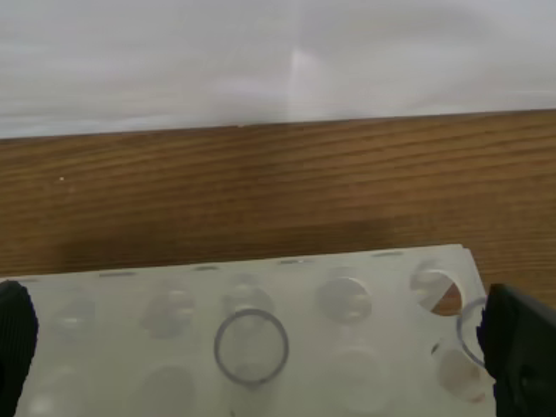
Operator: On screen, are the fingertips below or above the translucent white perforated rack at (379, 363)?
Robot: above
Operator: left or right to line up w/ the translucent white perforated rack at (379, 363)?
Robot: right
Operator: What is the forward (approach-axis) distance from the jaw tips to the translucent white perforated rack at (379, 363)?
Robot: ~0.8 inches
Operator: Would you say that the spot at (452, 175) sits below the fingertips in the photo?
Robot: no
